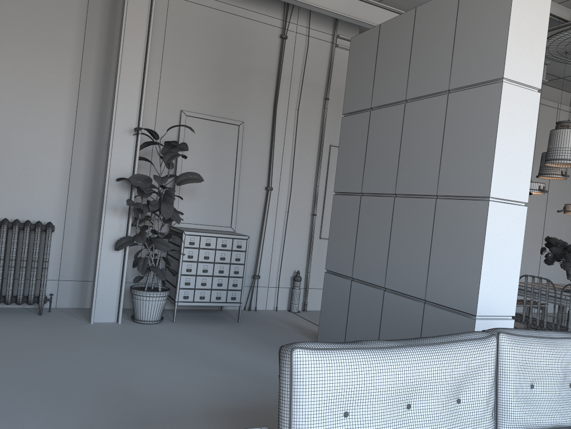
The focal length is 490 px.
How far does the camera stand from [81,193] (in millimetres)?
5602

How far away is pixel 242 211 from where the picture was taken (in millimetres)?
6472

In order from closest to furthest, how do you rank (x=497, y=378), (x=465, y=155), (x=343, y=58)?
(x=497, y=378) < (x=465, y=155) < (x=343, y=58)

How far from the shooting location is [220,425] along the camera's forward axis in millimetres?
3074

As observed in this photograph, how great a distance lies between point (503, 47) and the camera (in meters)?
3.40

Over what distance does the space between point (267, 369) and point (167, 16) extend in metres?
4.24

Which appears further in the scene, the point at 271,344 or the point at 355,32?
the point at 355,32

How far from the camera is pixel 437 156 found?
3.88 m

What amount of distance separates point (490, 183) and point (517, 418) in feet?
5.59

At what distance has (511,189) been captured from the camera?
3.47 m

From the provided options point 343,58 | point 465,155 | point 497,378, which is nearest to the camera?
point 497,378

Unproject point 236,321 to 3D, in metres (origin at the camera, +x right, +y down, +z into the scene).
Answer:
(-0.58, 1.27, 5.86)

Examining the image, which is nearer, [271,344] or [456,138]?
[456,138]

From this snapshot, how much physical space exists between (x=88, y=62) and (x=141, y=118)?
1080mm

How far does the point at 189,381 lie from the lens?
12.3ft

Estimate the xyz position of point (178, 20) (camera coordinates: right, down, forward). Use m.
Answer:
(-1.29, -2.34, 5.97)

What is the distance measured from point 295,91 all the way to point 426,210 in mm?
3375

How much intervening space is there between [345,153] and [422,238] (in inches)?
58.2

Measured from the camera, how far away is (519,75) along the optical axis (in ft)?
11.3

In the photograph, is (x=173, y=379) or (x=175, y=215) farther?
(x=175, y=215)

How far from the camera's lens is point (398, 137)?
14.2 feet

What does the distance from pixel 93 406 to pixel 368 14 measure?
5.50 meters

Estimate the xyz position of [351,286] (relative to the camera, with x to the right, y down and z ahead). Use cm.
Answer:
(64, 69, 476)
